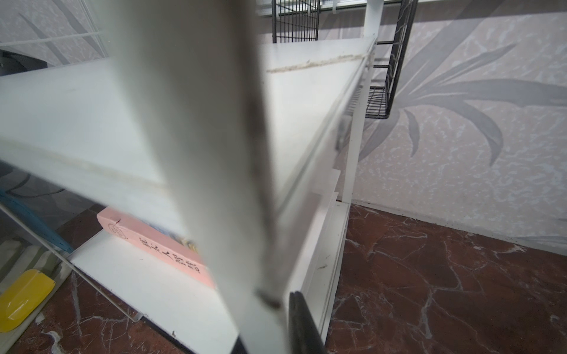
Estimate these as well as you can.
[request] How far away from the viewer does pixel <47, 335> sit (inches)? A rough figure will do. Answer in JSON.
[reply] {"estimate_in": 13}
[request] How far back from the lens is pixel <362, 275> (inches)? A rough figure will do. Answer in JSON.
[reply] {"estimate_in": 14}
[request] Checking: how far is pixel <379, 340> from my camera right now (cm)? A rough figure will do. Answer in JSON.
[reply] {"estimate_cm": 29}
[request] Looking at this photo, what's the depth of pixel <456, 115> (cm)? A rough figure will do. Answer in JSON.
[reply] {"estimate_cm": 36}
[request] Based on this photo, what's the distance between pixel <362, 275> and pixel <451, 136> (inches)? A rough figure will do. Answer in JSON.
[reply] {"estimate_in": 12}
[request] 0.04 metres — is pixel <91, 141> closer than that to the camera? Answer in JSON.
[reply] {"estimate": false}
